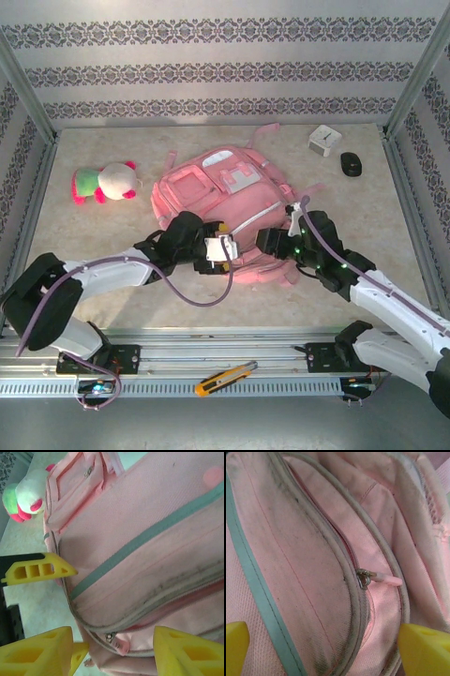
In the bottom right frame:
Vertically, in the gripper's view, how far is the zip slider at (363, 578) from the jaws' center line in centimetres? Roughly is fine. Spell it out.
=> two centimetres up
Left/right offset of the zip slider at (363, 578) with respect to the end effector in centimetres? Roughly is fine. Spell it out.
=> two centimetres to the right
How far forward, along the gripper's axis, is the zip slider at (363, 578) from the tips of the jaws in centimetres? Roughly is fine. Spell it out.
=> two centimetres
